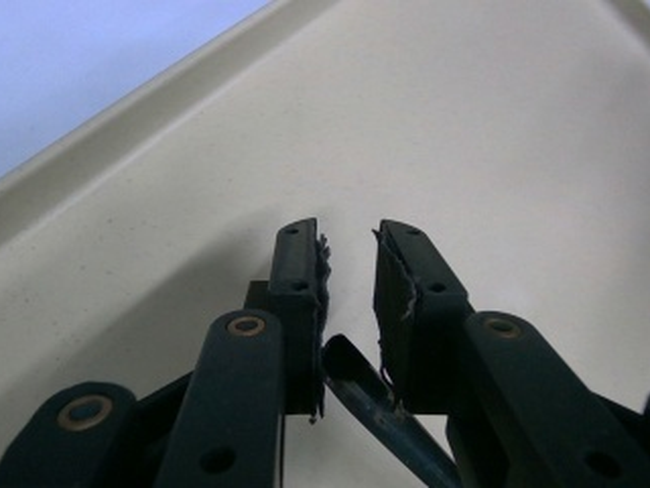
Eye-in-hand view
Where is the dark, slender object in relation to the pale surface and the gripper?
The dark, slender object is above or on the pale surface, next to the gripper's fingers.
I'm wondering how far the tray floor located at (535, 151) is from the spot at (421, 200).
0.067 m
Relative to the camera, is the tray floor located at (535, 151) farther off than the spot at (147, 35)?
yes
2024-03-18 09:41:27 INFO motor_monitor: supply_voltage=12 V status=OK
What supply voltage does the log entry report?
The log entry reports a supply voltage of 12 V.
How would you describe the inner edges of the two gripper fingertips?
Ragged and frayed
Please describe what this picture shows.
A dark two-fingered gripper is held open over a pale surface with a raised rim, with a dark, slender object near its fingers.
